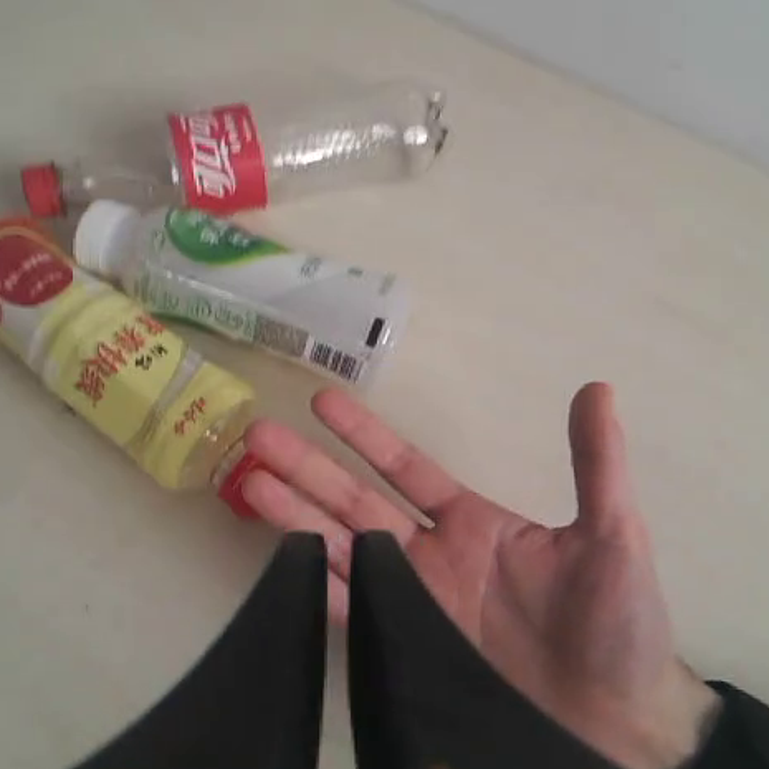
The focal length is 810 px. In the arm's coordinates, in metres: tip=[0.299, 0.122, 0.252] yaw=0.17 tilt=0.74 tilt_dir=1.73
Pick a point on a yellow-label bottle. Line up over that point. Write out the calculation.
Yellow-label bottle: at (98, 372)
Where the gripper would land: (320, 662)
Error right in the image ≈ -0.103 m
Error up in the image ≈ 0.120 m
Image right, in the arm's axes = (cos(yaw), sin(yaw)) = (cos(0.17), sin(0.17)) = (0.986, 0.169)
Image up, in the arm's axes = (-sin(yaw), cos(yaw)) = (-0.169, 0.986)
Move = error right × image right + error up × image up = -0.103 × (0.986, 0.169) + 0.120 × (-0.169, 0.986) = (-0.122, 0.101) m
Target = tip + move = (0.299, 0.122) + (-0.122, 0.101) = (0.177, 0.223) m
Length of the move = √((-0.122)² + 0.101²) = 0.158 m
Lined up before the move (within 0.02 m)? 0.158 ≥ 0.02, so no
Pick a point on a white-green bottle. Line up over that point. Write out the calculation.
White-green bottle: at (247, 281)
Where the gripper would land: (320, 662)
Error right in the image ≈ -0.039 m
Error up in the image ≈ 0.171 m
Image right, in the arm's axes = (cos(yaw), sin(yaw)) = (cos(0.17), sin(0.17)) = (0.986, 0.169)
Image up, in the arm's axes = (-sin(yaw), cos(yaw)) = (-0.169, 0.986)
Move = error right × image right + error up × image up = -0.039 × (0.986, 0.169) + 0.171 × (-0.169, 0.986) = (-0.067, 0.162) m
Target = tip + move = (0.299, 0.122) + (-0.067, 0.162) = (0.232, 0.284) m
Length of the move = √((-0.067)² + 0.162²) = 0.175 m
Lined up before the move (within 0.02 m)? 0.175 ≥ 0.02, so no
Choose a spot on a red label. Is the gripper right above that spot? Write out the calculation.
Red label: at (257, 152)
Where the gripper would land: (320, 662)
Error right in the image ≈ -0.038 m
Error up in the image ≈ 0.255 m
Image right, in the arm's axes = (cos(yaw), sin(yaw)) = (cos(0.17), sin(0.17)) = (0.986, 0.169)
Image up, in the arm's axes = (-sin(yaw), cos(yaw)) = (-0.169, 0.986)
Move = error right × image right + error up × image up = -0.038 × (0.986, 0.169) + 0.255 × (-0.169, 0.986) = (-0.081, 0.245) m
Target = tip + move = (0.299, 0.122) + (-0.081, 0.245) = (0.218, 0.367) m
Length of the move = √((-0.081)² + 0.245²) = 0.258 m
Lined up (within 0.02 m)? 0.258 ≥ 0.02, so no
